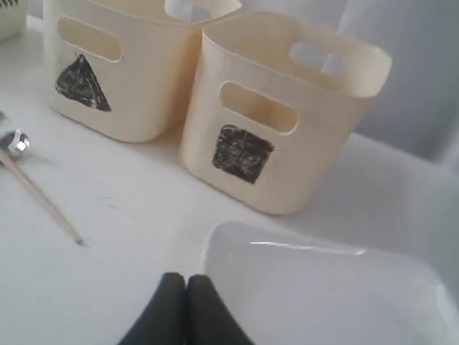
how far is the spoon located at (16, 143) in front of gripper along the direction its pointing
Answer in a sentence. The remaining forward travel before the fingers are even with the spoon located at (16, 143) is 316mm.
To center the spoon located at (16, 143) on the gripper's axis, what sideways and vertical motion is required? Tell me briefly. You'd move 165mm left and 33mm down.
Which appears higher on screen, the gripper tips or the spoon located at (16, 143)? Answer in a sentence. The spoon located at (16, 143) is higher in the image.
